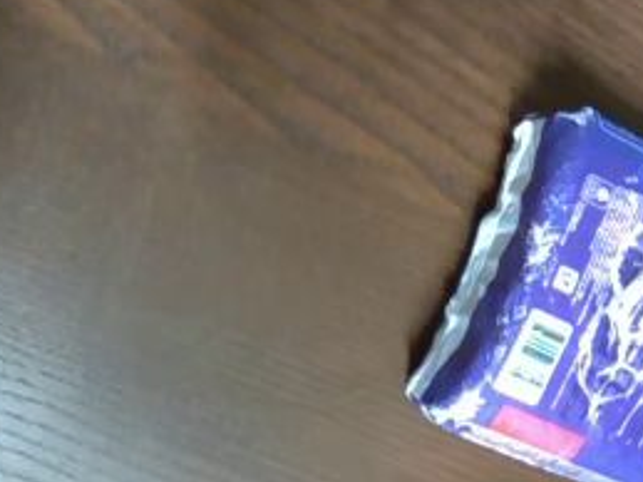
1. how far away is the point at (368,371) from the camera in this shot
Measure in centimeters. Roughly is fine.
34
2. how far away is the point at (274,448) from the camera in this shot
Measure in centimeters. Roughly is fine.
33
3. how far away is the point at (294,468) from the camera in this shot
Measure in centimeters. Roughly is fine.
33
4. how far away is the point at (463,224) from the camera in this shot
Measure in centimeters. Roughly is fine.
34
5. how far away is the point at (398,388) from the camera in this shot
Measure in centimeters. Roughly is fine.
34
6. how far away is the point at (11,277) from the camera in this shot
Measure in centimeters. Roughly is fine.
30
